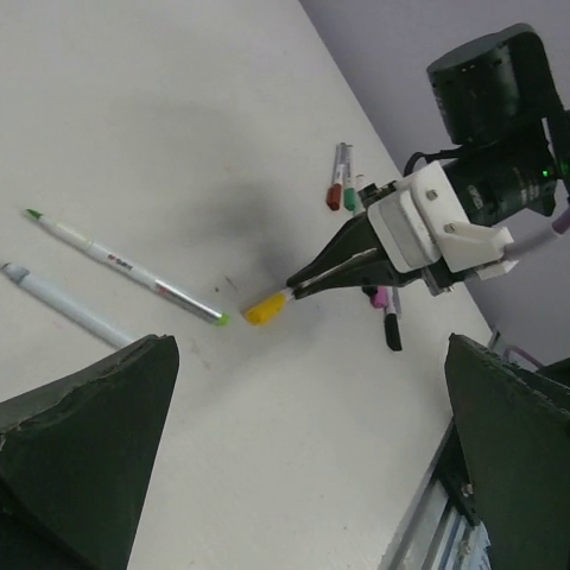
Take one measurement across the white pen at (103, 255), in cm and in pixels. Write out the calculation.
Actual span: about 13.4 cm
Edge pixels: (28, 213), (226, 323)
Span in the image = sqrt((226 - 28)^2 + (323 - 213)^2) = 227 px
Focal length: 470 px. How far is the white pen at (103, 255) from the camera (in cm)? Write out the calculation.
Distance from the camera = focal length * actual span / span in the image = 470 * 13.4 / 227 = 27.7 cm
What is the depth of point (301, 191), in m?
0.486
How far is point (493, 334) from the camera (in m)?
0.762
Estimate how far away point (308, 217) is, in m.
0.473
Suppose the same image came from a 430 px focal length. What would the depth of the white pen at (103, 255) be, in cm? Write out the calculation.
Distance from the camera = focal length * actual span / span in the image = 430 * 13.4 / 227 = 25.4 cm
